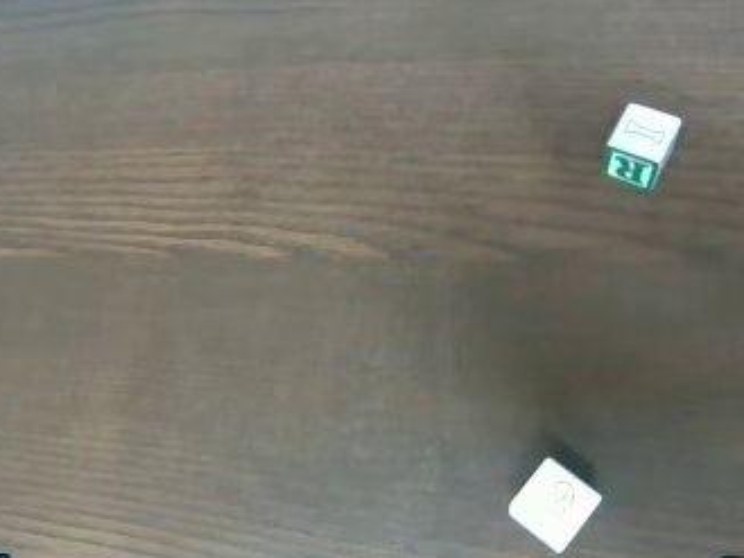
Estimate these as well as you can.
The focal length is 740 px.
> Looking at the cube at pixel (645, 136), how wide is it?
about 3.1 centimetres
> How much distance separates the camera from the cube at pixel (645, 136)?
about 38.6 centimetres
